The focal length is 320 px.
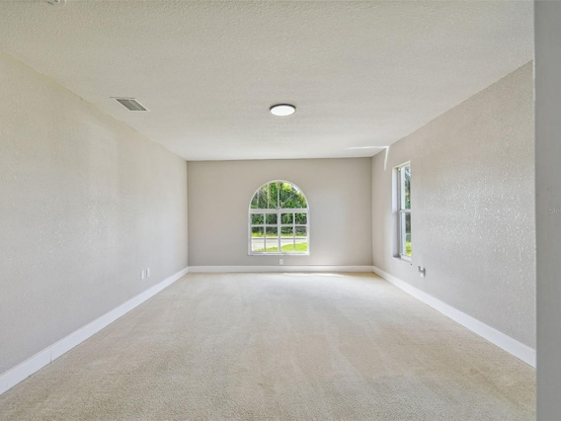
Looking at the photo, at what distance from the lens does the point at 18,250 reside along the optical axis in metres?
2.32

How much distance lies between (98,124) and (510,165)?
4014mm

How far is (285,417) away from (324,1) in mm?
2420

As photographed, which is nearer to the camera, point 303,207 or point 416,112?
point 416,112

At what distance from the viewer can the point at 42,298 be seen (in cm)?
255

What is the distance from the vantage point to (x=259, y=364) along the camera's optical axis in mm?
2599

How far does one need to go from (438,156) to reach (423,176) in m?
0.44

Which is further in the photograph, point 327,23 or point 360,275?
point 360,275

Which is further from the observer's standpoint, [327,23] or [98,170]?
[98,170]

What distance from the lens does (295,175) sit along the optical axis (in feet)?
22.6

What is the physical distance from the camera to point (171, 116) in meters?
3.73

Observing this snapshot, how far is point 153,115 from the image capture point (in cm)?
369

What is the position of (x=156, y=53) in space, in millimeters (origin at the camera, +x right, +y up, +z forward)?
(-897, 1131, 2306)

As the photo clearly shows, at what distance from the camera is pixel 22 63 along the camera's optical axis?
2385mm

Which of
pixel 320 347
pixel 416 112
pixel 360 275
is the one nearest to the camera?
pixel 320 347

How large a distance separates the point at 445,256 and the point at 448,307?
1.92 feet

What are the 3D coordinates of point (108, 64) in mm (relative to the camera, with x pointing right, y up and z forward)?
(-1336, 1127, 2456)

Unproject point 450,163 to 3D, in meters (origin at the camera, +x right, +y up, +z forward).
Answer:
(1.92, 0.53, 3.74)

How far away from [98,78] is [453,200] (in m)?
3.76

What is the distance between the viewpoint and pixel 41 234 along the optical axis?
2.56 meters

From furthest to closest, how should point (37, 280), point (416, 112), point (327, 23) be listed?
point (416, 112), point (37, 280), point (327, 23)

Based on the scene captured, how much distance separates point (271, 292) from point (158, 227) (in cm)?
209

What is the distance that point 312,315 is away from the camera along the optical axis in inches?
152
